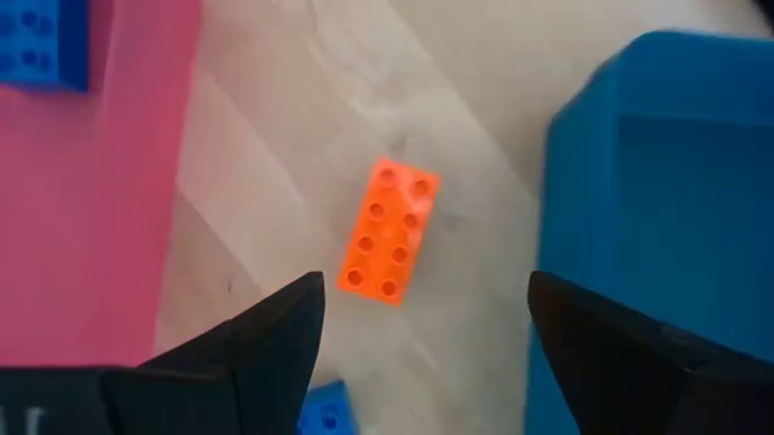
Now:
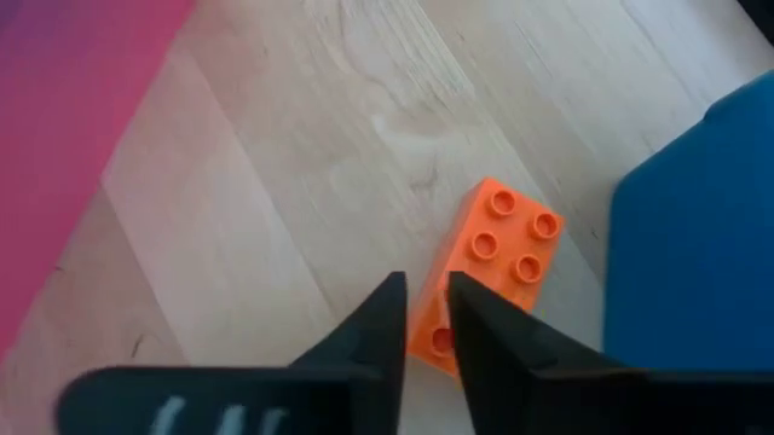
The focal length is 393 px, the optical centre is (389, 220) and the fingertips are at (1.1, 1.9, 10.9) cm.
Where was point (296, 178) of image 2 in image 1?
[305, 156]
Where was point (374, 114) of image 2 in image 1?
[352, 96]
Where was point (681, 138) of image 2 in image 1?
[582, 92]
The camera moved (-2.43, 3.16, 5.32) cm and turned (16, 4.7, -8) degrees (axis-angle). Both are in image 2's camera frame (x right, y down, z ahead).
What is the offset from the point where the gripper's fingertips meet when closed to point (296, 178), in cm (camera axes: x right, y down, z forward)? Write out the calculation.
Same point in image 1: (305, 156)
Lens distortion: small
Corrected for the turn = (305, 156) rotated by (-16, -4.7, 8) degrees = (274, 253)
Parallax in y = 253 - 178 = 75 px
Pixels from centre = 253 - 220 = 33 px
Depth = (focal length · move down - pixels from centre · move ahead) / parallax = (393 · 3.16 - 33 · 5.32) / 75 = (1241.88 - 175.56) / 75 = 1066.32 / 75 = 14.2 cm
Right of the camera = (x - centre x) · depth / focal length = (296 - 389) · 14.2 / 393 = -3.4 cm
Down from the camera = (y - centre y) · depth / focal length = (178 - 220) · 14.2 / 393 = -1.5 cm
Offset = (right, down, depth) - fingertips = (-3.4, -1.5, 14.2) - (1.1, 1.9, 10.9) = (-4.5, -3.4, 3.3) cm
Between the fingers? no
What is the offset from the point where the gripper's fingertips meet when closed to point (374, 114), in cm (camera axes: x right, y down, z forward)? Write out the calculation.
Same point in image 1: (352, 96)
Lens distortion: small
Corrected for the turn = (352, 96) rotated by (-16, -4.7, 8) degrees = (331, 203)
Parallax in y = 203 - 114 = 89 px
Pixels from centre = 203 - 220 = -17 px
Depth = (focal length · move down - pixels from centre · move ahead) / parallax = (393 · 3.16 - (-17) · 5.32) / 89 = (1241.88 - (-90.44)) / 89 = 1332.32 / 89 = 15.0 cm
Right of the camera = (x - centre x) · depth / focal length = (374 - 389) · 15.0 / 393 = -0.6 cm
Down from the camera = (y - centre y) · depth / focal length = (114 - 220) · 15.0 / 393 = -4.0 cm
Offset = (right, down, depth) - fingertips = (-0.6, -4.0, 15.0) - (1.1, 1.9, 10.9) = (-1.7, -5.9, 4.1) cm
Between the fingers? no
